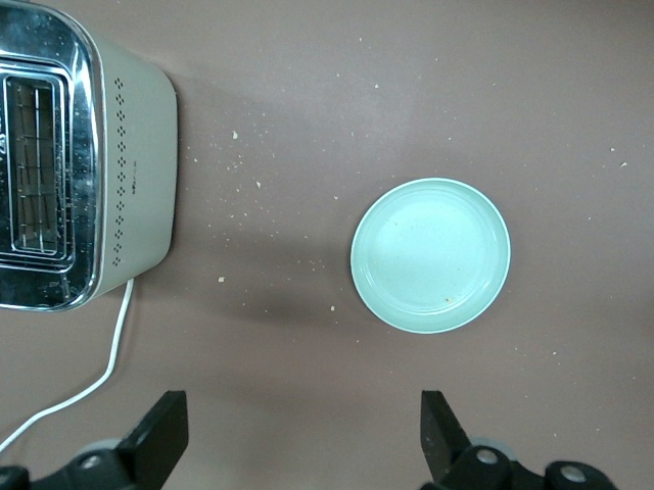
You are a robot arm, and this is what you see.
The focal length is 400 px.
measured fingertip distance to the toaster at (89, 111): 28.5 cm.
offset from gripper axis to the mint-green plate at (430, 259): Right by 14.0 cm, up by 1.8 cm.
fingertip approach offset of the mint-green plate: 35.3 cm.
